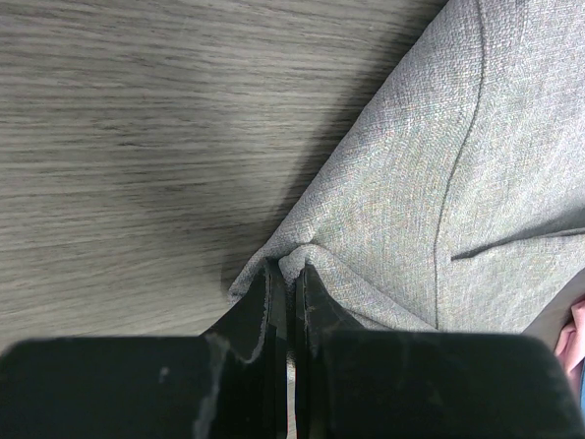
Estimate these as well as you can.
Operator: Give the depth of the napkin at [454, 179] relative to the camera. Use a full sentence.
Robot: The distance from the camera to the napkin at [454, 179] comes out to 17.2cm.
Operator: Now find how far the surface at [533, 116] is from the napkin at [454, 179]. Use a full sentence.
Robot: A string stretched from the napkin at [454, 179] to the surface at [533, 116] would measure 4.9cm.
Operator: Give the depth of the surface at [533, 116] relative to the camera. Use a full sentence.
Robot: In this image, the depth of the surface at [533, 116] is roughly 17.6cm.
Operator: Check: the surface at [363, 261] nearer than 40cm to camera? Yes or no?
Robot: Yes.
Operator: How much distance separates the camera from the surface at [523, 243]? Tell me briefly.
Robot: The surface at [523, 243] appears at a camera distance of 22.9cm.
